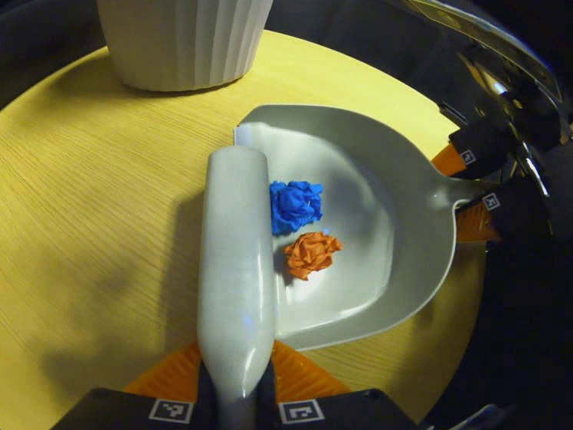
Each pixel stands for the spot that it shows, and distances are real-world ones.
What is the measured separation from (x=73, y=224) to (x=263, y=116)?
18.2 cm

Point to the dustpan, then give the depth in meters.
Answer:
(394,256), 0.193 meters

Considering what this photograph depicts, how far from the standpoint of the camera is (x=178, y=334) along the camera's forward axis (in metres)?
0.134

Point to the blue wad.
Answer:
(295,206)

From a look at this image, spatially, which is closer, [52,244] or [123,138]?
[52,244]

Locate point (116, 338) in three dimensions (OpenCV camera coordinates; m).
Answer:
(-0.113, 0.098, 0.119)

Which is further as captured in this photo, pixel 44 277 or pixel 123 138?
pixel 123 138

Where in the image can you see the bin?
(188, 18)

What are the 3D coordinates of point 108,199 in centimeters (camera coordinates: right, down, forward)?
(-13.7, -1.6, 15.4)

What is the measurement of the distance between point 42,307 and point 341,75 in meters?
0.423

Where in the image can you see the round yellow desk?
(50, 218)

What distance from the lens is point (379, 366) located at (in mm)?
163

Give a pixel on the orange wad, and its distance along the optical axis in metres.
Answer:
[312,254], 0.156 metres

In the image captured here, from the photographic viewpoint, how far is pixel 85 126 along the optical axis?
0.561 feet

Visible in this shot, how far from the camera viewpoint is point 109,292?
0.130m

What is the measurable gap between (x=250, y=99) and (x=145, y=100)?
110mm

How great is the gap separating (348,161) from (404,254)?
103mm

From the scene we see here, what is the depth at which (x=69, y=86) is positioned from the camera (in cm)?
18.3

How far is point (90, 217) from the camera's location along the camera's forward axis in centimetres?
14.4

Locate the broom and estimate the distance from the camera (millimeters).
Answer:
(236,256), 113 millimeters

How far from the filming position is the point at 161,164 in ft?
0.585

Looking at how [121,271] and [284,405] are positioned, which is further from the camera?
[121,271]

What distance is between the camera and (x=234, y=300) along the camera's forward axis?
0.334ft
